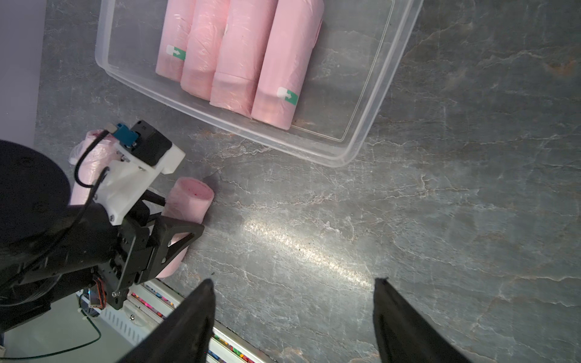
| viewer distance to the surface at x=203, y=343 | 8.8 cm |
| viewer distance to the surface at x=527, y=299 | 18.9 cm |
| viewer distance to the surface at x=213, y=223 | 29.7 cm |
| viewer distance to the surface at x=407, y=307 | 7.1 cm |
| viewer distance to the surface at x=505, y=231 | 19.2 cm |
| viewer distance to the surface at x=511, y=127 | 18.6 cm |
